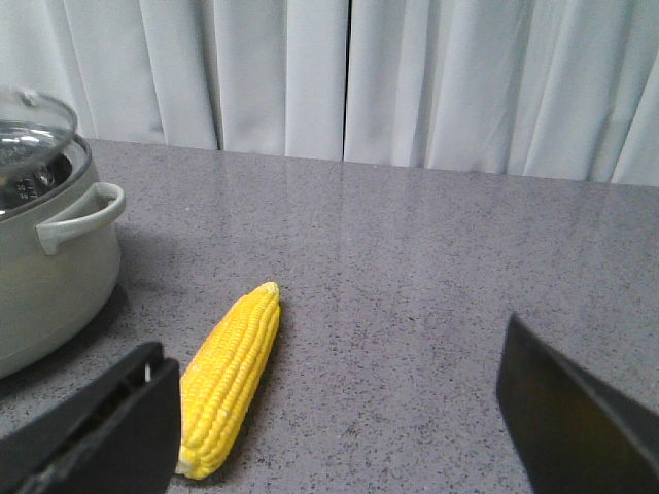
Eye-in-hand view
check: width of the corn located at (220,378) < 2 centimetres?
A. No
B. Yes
A
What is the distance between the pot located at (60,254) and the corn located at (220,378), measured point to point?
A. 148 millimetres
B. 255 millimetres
A
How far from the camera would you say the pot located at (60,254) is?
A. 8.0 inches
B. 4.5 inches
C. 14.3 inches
C
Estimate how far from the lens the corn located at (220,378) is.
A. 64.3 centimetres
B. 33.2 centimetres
B
